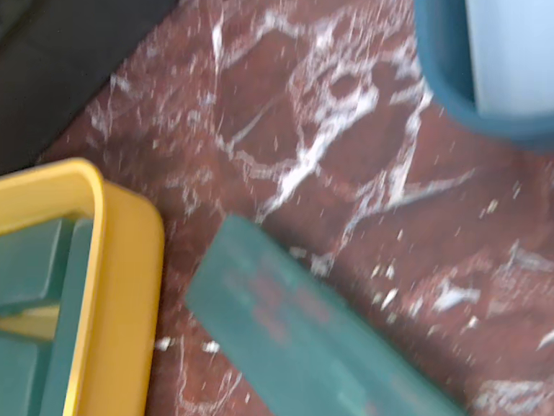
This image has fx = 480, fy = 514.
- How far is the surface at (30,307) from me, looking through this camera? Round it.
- Around 48 centimeters
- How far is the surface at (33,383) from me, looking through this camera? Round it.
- Around 42 centimeters
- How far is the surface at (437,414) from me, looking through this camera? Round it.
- Around 22 centimeters
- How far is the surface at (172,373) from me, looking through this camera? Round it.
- Around 38 centimeters
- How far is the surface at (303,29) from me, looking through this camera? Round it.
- Around 38 centimeters
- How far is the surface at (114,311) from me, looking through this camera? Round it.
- Around 36 centimeters
